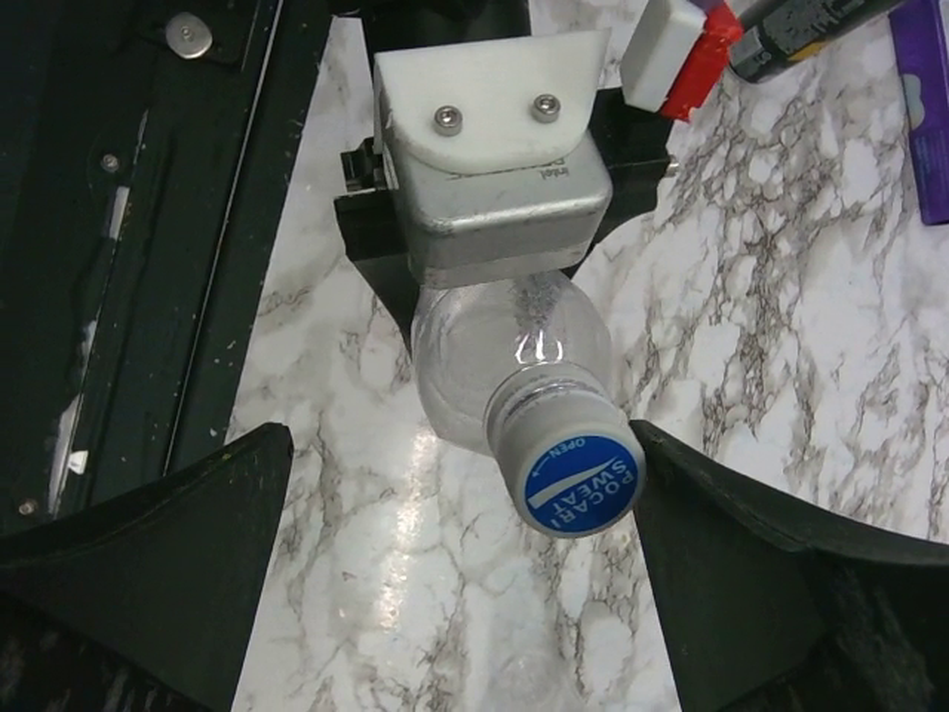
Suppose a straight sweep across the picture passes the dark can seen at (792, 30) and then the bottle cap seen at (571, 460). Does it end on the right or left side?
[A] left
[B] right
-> [A]
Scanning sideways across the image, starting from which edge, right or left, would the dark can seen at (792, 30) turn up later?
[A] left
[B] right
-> [A]
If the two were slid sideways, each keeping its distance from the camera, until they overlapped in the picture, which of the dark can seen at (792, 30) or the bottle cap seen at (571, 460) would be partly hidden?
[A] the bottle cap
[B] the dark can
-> [B]
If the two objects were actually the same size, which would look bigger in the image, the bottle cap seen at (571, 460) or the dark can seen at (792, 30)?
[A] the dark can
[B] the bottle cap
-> [B]
